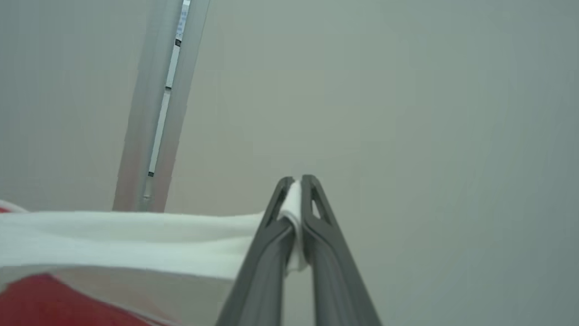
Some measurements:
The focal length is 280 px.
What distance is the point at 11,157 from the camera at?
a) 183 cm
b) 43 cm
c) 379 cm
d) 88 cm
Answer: b) 43 cm
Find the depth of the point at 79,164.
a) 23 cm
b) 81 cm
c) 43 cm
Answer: c) 43 cm
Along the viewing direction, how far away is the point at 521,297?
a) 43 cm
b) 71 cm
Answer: a) 43 cm
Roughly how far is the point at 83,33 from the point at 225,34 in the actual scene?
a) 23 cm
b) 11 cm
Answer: a) 23 cm
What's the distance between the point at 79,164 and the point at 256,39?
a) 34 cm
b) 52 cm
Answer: a) 34 cm
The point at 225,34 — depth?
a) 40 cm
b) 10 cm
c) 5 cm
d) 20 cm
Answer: a) 40 cm
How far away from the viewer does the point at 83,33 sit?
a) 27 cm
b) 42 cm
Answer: b) 42 cm
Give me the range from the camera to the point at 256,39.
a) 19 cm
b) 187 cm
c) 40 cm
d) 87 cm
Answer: c) 40 cm
